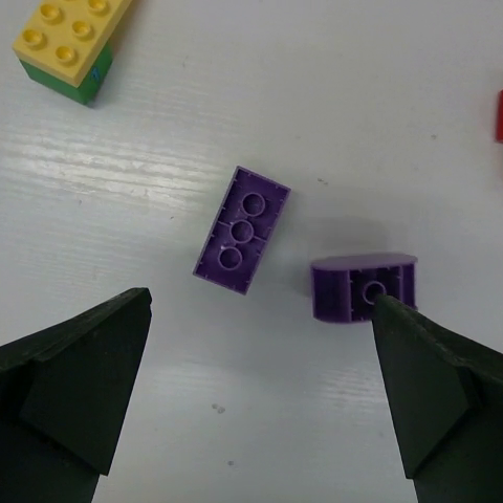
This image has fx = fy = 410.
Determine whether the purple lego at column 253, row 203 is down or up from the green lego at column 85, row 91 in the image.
down

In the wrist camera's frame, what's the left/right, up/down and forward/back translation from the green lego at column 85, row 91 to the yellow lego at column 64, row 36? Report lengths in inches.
0.1 to the left; 0.8 up; 0.7 back

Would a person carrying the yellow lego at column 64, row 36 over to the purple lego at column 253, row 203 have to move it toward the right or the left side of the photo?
right

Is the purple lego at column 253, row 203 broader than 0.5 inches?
yes

